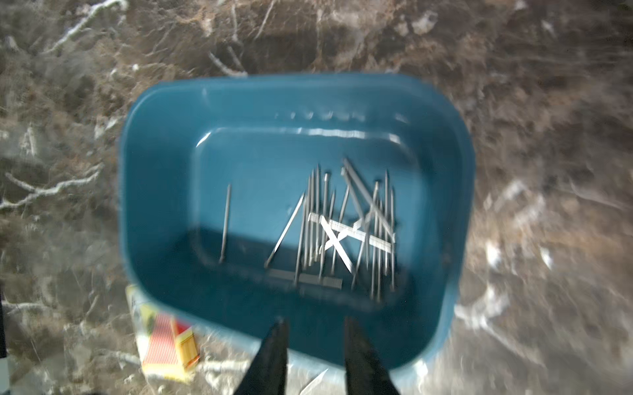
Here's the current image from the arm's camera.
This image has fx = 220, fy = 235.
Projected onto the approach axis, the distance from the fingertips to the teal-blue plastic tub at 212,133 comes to 16.4 centimeters.
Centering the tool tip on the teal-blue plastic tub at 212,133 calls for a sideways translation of 10.4 centimeters left.
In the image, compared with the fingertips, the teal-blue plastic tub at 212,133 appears higher.
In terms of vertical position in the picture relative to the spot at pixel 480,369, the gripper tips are further up.
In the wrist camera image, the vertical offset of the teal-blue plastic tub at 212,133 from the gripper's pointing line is 4.6 centimeters up.
